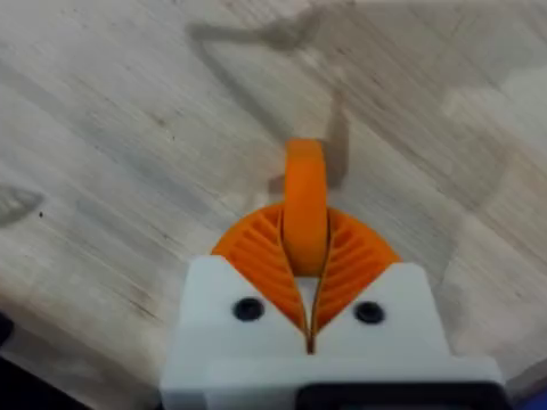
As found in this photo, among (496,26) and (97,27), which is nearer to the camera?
(496,26)

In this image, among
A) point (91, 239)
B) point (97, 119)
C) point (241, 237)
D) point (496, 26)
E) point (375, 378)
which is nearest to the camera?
point (375, 378)

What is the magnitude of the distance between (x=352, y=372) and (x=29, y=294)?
28.1 centimetres

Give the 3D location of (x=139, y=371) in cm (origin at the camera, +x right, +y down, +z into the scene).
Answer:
(-10.1, 12.7, 32.5)

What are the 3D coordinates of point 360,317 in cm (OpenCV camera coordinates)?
(2.9, 3.8, 13.9)

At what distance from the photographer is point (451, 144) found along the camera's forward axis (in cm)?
23.6

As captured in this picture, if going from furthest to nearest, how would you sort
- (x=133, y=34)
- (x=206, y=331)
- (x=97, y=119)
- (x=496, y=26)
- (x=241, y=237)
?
(x=97, y=119) > (x=133, y=34) > (x=496, y=26) > (x=241, y=237) > (x=206, y=331)

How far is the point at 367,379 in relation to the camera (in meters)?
0.107

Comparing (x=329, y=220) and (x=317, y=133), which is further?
(x=317, y=133)

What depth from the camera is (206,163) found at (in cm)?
25.8

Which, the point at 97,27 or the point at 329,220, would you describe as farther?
the point at 97,27

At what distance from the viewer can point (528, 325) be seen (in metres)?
0.273

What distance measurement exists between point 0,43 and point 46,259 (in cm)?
13.9

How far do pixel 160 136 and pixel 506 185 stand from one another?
0.210 meters

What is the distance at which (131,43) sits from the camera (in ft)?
0.778

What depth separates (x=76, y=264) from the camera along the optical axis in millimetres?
296

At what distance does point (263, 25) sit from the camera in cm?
22.5

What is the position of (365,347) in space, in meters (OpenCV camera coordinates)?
(0.028, 0.044, 0.126)

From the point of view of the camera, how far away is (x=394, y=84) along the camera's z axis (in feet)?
0.748

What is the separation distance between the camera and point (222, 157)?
0.255 m

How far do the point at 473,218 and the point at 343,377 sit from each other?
18.2 centimetres

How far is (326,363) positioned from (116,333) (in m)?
0.247

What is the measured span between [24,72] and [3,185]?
76mm
